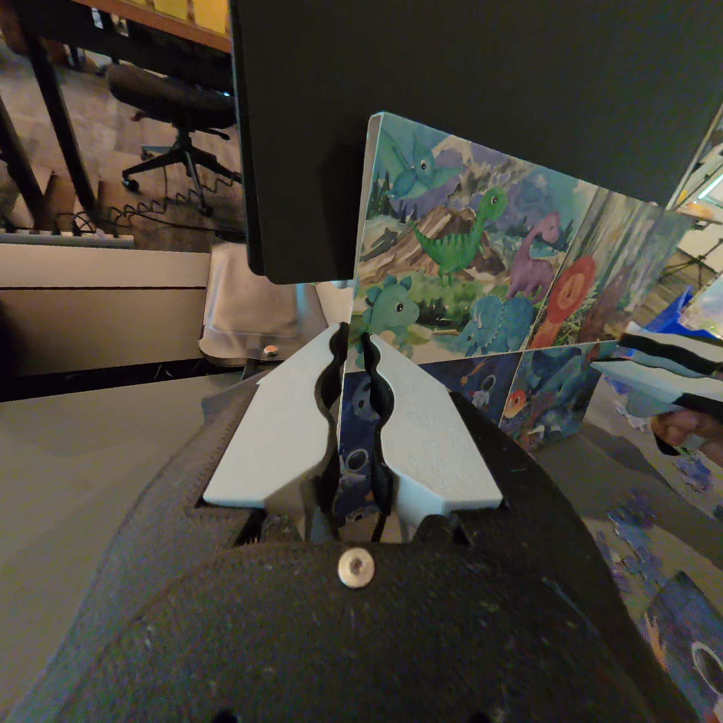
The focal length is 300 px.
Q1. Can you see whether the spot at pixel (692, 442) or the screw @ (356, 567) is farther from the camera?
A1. the spot at pixel (692, 442)

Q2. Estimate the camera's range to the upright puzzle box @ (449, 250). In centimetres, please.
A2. around 15.3 cm

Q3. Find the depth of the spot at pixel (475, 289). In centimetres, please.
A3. around 17.4 cm

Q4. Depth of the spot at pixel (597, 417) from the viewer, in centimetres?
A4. around 37.5 cm

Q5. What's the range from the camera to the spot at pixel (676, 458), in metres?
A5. around 0.368 m

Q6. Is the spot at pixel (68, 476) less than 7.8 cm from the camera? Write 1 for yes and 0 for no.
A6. 0

